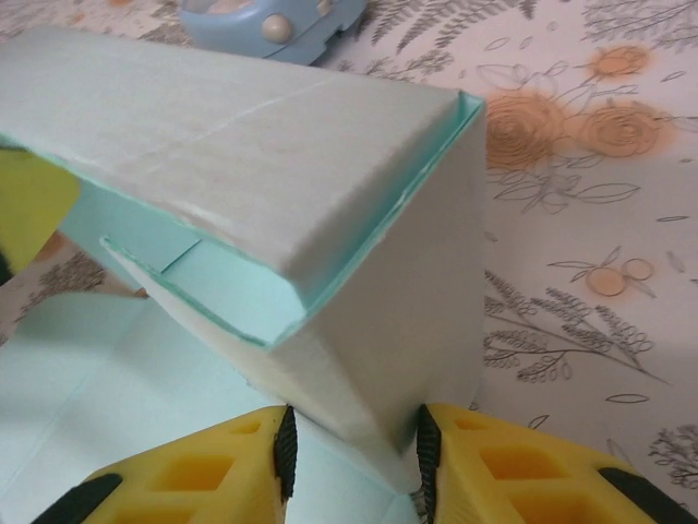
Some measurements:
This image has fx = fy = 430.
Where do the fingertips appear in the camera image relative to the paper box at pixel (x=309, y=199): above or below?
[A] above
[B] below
B

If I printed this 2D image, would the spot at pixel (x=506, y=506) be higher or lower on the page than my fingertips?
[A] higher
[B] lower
B

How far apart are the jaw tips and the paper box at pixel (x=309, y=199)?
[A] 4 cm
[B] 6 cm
B

